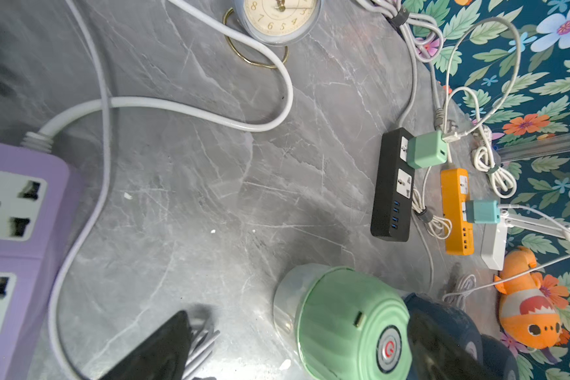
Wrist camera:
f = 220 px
Considering the green adapter at x=427, y=150 and the mint green grinder at x=340, y=313, the one nearest the gripper tips turns out to be the mint green grinder.
The gap from the gripper tips to the black power strip at x=390, y=222 is around 23.7 centimetres.
